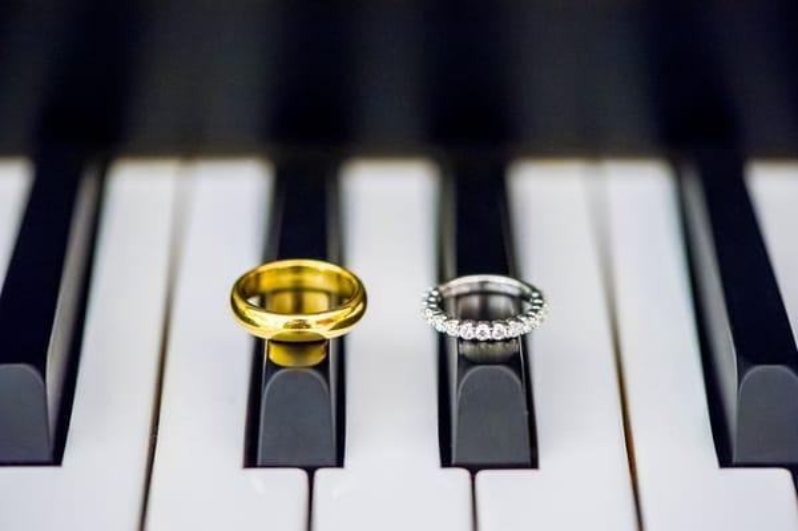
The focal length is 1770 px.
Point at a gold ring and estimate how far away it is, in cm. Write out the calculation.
Location: (298, 301)
Endpoints: (230, 301), (365, 300)
Size in the image = sqrt((365 - 230)^2 + (301 - 300)^2) = 135 px
Physical size: about 2.2 cm
Depth = focal length * physical size / size in the image = 1770 * 2.2 / 135 = 28.8 cm
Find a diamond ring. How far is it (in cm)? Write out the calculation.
Location: (484, 326)
Endpoints: (422, 308), (545, 309)
Size in the image = sqrt((545 - 422)^2 + (309 - 308)^2) = 123 px
Physical size: about 2.0 cm
Depth = focal length * physical size / size in the image = 1770 * 2.0 / 123 = 28.8 cm
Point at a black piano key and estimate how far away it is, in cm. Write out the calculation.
Location: (471, 365)
Endpoints: (471, 163), (490, 466)
Size in the image = sqrt((490 - 471)^2 + (466 - 163)^2) = 304 px
Physical size: about 4.6 cm
Depth = focal length * physical size / size in the image = 1770 * 4.6 / 304 = 26.8 cm
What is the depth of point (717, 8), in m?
0.291
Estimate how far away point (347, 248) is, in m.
0.310
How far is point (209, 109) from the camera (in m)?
0.313
